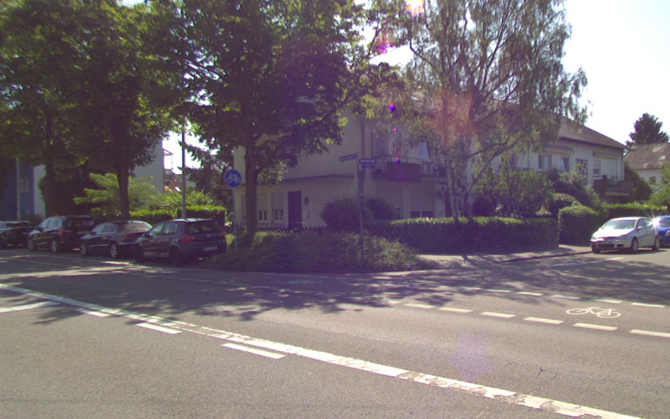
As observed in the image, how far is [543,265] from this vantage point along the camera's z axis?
653 inches

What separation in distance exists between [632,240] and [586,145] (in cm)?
2179

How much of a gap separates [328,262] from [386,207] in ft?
29.5

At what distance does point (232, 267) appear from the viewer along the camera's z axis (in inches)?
656

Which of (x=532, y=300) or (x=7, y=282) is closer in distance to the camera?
(x=532, y=300)

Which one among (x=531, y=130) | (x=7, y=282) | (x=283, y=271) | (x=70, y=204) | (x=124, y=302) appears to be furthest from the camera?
(x=70, y=204)

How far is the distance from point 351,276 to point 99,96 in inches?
567

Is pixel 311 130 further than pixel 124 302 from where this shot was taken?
Yes

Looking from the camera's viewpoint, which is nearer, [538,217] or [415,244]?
[415,244]

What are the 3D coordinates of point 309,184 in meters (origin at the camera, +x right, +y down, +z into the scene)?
(-1.24, -1.26, 28.57)

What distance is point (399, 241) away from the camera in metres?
20.6

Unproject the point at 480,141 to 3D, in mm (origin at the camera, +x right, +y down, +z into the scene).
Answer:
(6203, -2830, 22400)

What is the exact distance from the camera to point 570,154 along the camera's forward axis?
3755 cm

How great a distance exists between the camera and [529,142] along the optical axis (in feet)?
65.3

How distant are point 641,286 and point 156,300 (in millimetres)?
9748

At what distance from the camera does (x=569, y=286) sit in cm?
1096

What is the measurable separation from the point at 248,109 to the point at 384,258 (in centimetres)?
832

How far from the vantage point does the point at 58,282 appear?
13364mm

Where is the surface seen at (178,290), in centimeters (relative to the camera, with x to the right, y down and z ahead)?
(-306, 158, 1118)

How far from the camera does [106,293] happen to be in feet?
35.9

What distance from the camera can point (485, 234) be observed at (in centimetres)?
2084

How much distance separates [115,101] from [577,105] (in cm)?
2127

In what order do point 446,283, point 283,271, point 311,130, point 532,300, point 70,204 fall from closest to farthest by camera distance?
point 532,300 → point 446,283 → point 283,271 → point 311,130 → point 70,204
